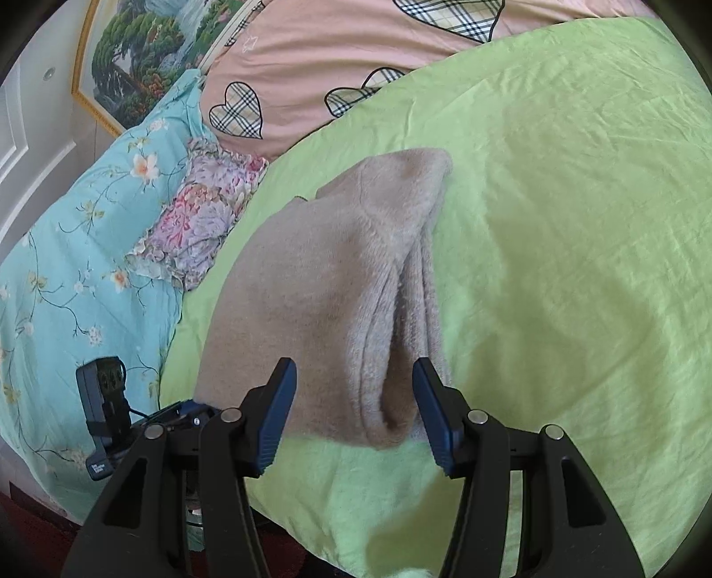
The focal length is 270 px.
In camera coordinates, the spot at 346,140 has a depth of 17.9 in.
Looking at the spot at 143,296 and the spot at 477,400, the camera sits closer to the spot at 477,400.
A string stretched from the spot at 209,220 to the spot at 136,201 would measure 9.0 in.
